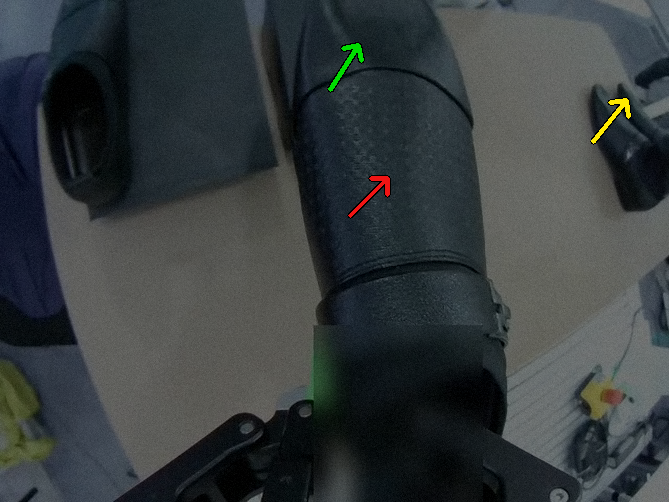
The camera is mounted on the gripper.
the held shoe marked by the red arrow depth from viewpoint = 13.2 cm
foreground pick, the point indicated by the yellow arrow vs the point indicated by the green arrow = The point indicated by the green arrow
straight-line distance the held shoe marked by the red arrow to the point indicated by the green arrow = 6.1 cm
